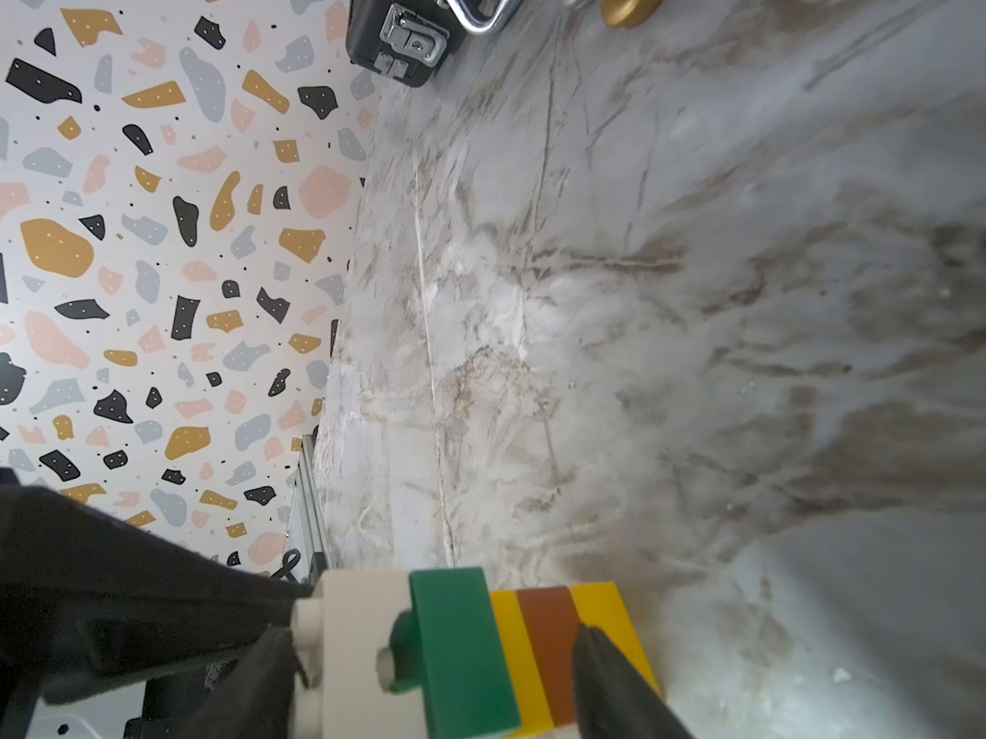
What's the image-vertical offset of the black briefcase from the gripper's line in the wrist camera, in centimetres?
up 14.2 centimeters

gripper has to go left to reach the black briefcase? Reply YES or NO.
YES

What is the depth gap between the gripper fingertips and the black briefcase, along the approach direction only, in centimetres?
29.3 centimeters

